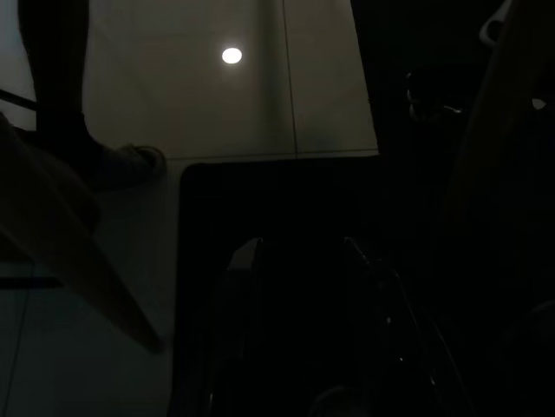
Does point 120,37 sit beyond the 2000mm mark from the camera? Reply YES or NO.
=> NO
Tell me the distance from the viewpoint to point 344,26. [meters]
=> About 1.033m.
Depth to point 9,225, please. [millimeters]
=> Its depth is about 271mm.
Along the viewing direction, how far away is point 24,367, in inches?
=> 28.2in from the camera.
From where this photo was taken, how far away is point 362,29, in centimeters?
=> 103.0cm, roughly.
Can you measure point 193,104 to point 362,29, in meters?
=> They're about 0.548m apart.
